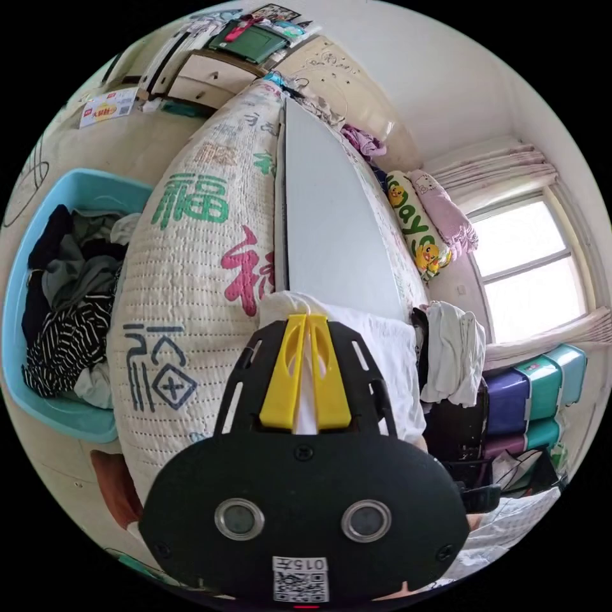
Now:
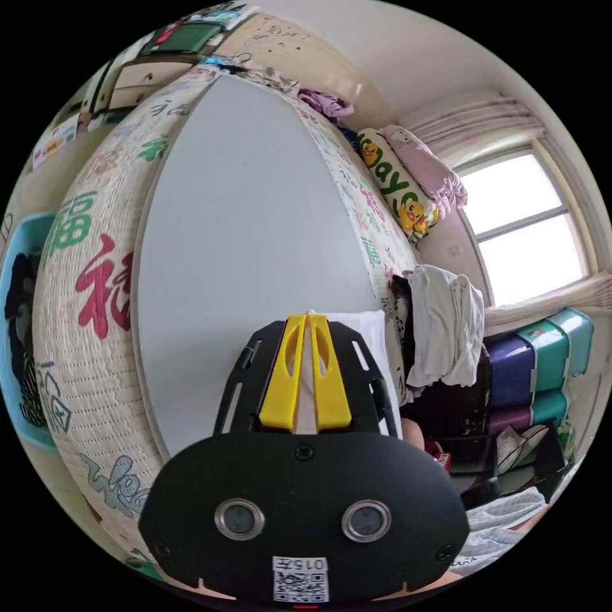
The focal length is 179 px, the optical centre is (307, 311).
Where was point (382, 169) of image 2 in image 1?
[405, 212]
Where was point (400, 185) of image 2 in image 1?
[420, 228]
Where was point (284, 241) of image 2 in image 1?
[359, 271]
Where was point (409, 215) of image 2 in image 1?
[425, 255]
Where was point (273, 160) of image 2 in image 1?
[344, 202]
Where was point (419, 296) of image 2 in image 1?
[434, 326]
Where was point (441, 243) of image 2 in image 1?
[450, 283]
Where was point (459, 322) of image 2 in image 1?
[465, 351]
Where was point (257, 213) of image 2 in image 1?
[344, 247]
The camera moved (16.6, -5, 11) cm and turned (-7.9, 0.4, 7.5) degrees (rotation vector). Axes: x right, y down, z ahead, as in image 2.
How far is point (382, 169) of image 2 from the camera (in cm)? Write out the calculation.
Same point in image 1: (405, 212)
Lens distortion: too large to triangulate
Depth: about 129.9 cm
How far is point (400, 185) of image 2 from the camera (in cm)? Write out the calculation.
Same point in image 1: (420, 228)
Lens distortion: too large to triangulate
Depth: about 123.5 cm
